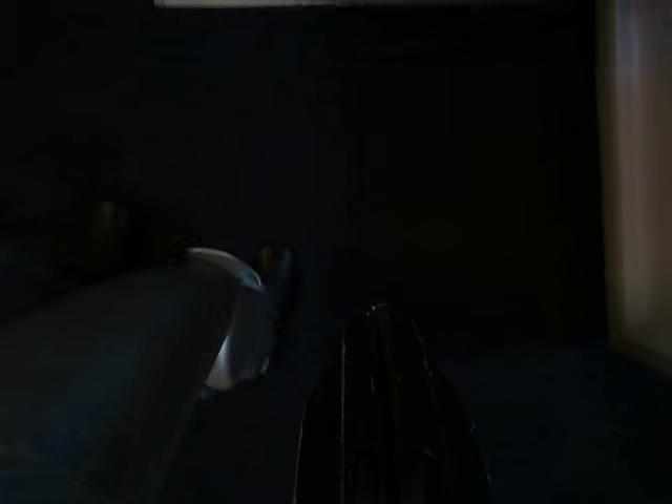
Input: Need the farther of point column 344, row 484 and point column 611, row 125 from the camera.
a. point column 344, row 484 b. point column 611, row 125
Output: b
Input: Depth order question: does point column 398, row 437 come after point column 622, row 222 going away from the camera?
a. Yes b. No
Output: b
Input: Report the depth value at point column 625, row 235.
a. 326 mm b. 1099 mm c. 599 mm d. 2016 mm
Output: c
Input: the depth at point column 412, row 336?
a. 397 mm b. 846 mm c. 87 mm d. 186 mm
Output: c
Input: Quick one: depth of point column 618, row 66?
a. 329 mm b. 566 mm
Output: b
